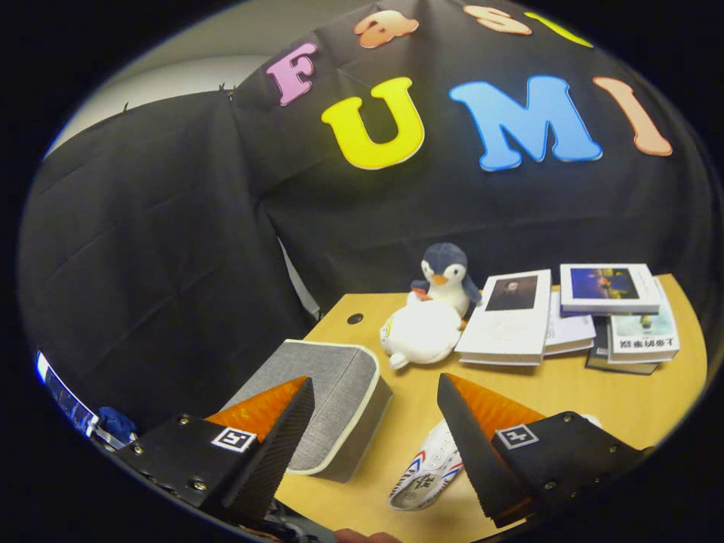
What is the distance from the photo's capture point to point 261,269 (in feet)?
3.624

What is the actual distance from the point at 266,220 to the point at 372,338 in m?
0.853

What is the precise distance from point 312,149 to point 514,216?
2.428 ft

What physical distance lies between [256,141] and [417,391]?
4.141ft

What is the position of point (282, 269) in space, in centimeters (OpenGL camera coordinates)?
(-39.2, 1.1, -118.2)

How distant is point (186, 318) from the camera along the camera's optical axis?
31.82 inches

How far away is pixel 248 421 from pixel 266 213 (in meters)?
1.198

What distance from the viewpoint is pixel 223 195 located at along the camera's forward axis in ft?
3.224

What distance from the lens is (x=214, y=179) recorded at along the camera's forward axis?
94.9 centimetres

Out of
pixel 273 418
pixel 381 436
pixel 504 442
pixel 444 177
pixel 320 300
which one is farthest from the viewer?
pixel 320 300

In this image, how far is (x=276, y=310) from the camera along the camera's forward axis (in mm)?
1133

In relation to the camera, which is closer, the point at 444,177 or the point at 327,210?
the point at 444,177

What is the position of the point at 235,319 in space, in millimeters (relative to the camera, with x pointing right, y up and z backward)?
(-563, -238, -981)

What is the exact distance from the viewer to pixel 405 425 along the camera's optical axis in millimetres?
348

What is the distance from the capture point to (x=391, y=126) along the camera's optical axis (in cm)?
61.9

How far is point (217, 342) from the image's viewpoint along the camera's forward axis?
2.940ft

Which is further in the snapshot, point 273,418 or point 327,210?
point 327,210
